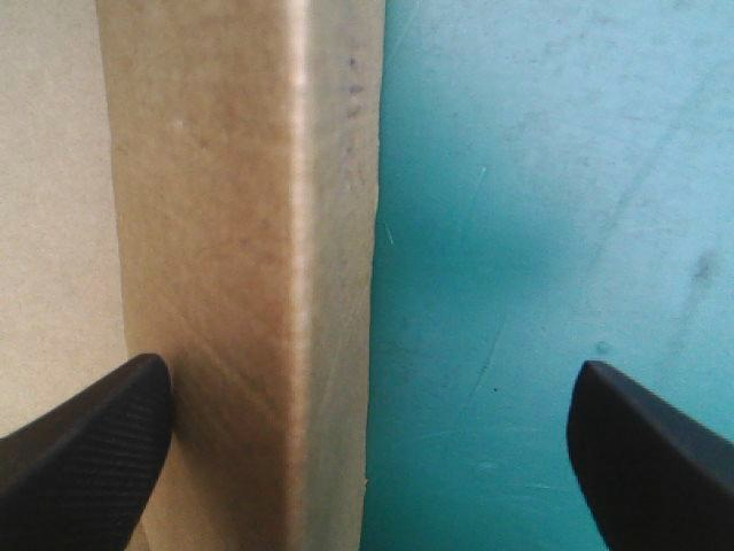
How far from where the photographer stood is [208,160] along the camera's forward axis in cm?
9.9

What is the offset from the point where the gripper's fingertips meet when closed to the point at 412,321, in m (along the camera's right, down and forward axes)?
(0.014, -0.008, 0.065)

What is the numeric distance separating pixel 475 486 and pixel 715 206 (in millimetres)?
118

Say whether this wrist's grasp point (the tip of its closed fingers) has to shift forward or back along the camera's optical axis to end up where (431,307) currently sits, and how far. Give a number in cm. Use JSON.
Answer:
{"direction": "forward", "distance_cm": 6.3}

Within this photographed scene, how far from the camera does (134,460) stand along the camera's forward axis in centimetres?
10.5

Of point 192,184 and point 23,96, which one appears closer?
point 192,184

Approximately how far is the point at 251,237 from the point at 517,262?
0.360 feet

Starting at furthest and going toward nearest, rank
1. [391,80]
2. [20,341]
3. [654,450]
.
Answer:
1. [20,341]
2. [391,80]
3. [654,450]

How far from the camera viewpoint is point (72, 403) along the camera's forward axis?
0.096 meters

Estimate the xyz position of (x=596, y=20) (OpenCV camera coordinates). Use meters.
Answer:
(0.065, -0.064, 0.160)

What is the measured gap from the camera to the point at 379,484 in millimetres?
202

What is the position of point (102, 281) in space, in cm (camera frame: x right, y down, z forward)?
(-9.0, 1.1, 19.6)

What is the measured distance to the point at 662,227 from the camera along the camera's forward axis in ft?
0.559

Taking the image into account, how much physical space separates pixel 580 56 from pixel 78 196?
6.43 inches

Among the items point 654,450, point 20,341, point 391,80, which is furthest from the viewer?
point 20,341

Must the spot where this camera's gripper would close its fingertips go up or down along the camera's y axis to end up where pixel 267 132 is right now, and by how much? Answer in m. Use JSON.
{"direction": "up", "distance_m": 0.049}

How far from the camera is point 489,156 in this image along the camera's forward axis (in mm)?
172

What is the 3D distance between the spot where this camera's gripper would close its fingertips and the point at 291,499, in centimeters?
3.2

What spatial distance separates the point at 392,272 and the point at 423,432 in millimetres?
58

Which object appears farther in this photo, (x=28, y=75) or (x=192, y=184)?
(x=28, y=75)

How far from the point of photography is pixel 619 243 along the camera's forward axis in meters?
0.173

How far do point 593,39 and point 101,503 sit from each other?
162 millimetres

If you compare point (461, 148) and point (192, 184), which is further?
point (461, 148)

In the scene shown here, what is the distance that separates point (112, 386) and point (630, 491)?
92 millimetres

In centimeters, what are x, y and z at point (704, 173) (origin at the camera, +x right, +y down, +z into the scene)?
(9.8, -2.2, 16.5)

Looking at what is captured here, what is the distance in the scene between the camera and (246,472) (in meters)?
0.104

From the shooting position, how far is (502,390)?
0.189 m
